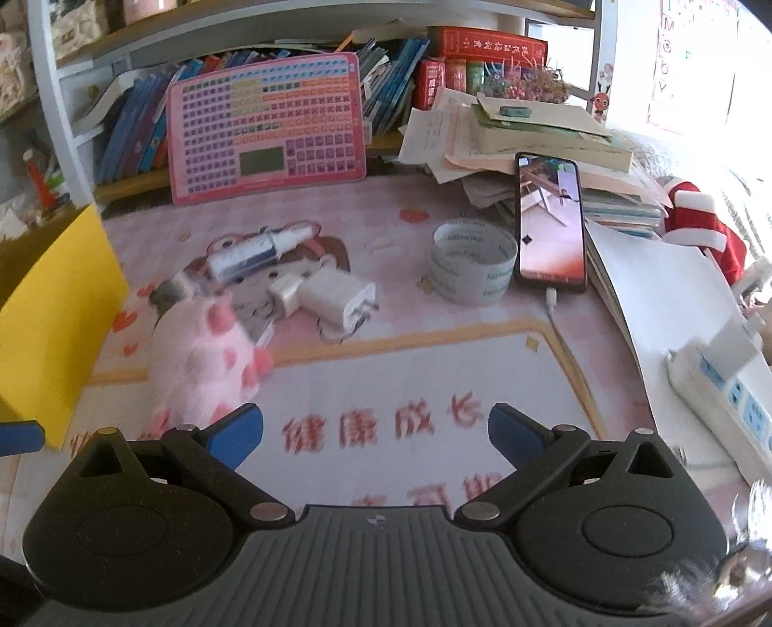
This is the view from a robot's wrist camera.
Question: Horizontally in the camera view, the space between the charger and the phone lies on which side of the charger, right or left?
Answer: Right.

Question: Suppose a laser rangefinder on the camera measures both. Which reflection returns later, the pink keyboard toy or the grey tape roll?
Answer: The pink keyboard toy.

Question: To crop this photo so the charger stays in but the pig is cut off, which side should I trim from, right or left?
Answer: Left.

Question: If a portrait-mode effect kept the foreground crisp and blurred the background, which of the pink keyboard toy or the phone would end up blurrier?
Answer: The pink keyboard toy.

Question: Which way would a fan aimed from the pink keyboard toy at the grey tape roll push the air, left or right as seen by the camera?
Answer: Right.

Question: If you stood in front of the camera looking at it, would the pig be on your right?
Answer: Yes.

